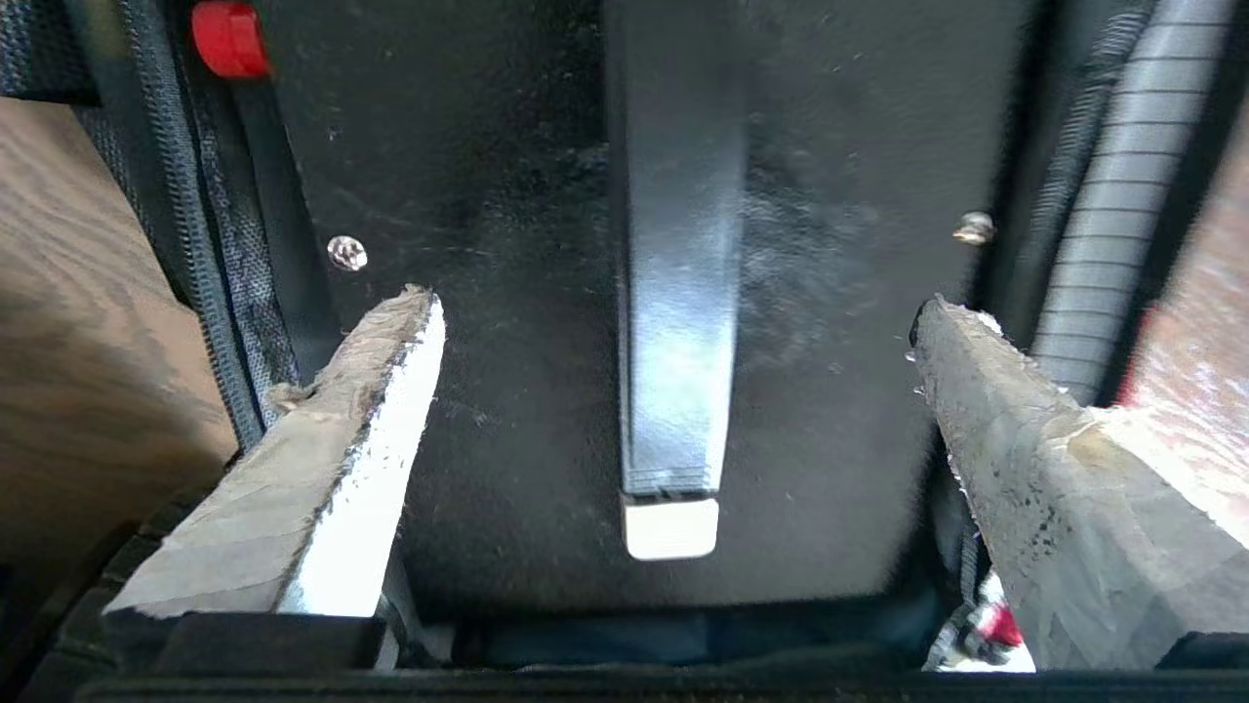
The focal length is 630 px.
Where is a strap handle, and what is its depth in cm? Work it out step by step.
Location: (674, 294)
Edges: (620, 281), (738, 277)
Span in the image = √((738 − 620)² + (281 − 277)²) = 118 px
Real span ≈ 2.6 cm
Depth = focal length × real span / span in the image = 630 × 2.6 / 118 = 13.9 cm
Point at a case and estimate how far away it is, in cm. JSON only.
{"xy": [506, 147], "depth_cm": 13.8}
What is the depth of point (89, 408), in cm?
33.1
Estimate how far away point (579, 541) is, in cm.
18.8
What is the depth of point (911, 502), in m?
0.196
